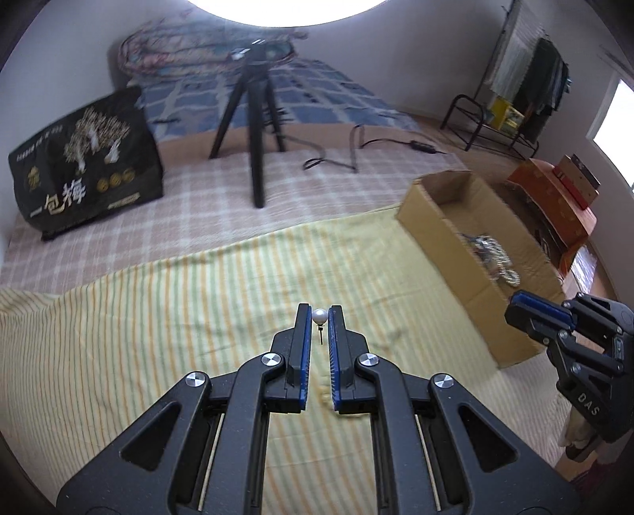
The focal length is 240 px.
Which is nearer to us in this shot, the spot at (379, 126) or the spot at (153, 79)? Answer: The spot at (379, 126), I think.
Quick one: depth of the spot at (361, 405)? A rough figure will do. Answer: That's 65 mm.
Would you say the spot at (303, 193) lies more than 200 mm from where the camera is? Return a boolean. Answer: True
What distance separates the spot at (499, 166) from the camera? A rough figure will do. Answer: Somewhere near 1511 mm.
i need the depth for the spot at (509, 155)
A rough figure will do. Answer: It's about 1880 mm away.
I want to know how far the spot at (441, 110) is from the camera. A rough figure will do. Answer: 1708 mm, roughly.
